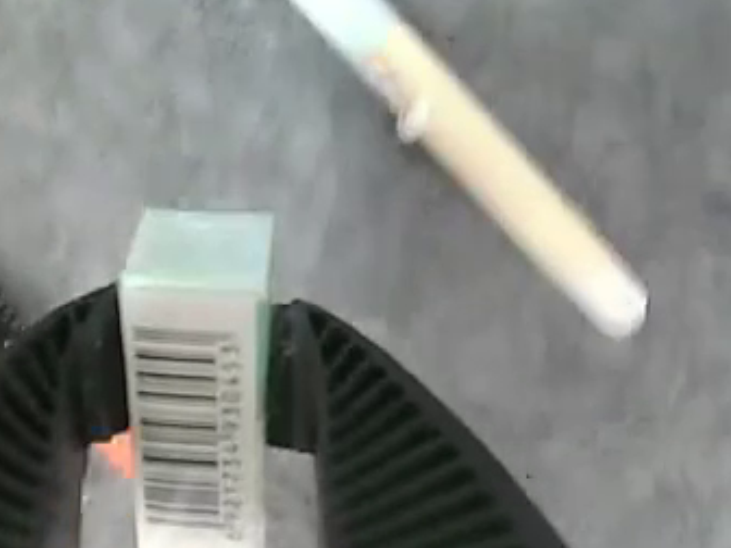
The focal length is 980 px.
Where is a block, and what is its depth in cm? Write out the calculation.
Location: (196, 462)
Edge pixels: (133, 442), (264, 444)
Size in the image = √((264 - 133)² + (444 - 442)²) = 131 px
Actual size ≈ 1.7 cm
Depth = focal length · actual size / size in the image = 980 · 1.7 / 131 = 12.7 cm
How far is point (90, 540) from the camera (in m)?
0.209
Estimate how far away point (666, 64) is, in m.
0.195
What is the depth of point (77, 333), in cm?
11.6
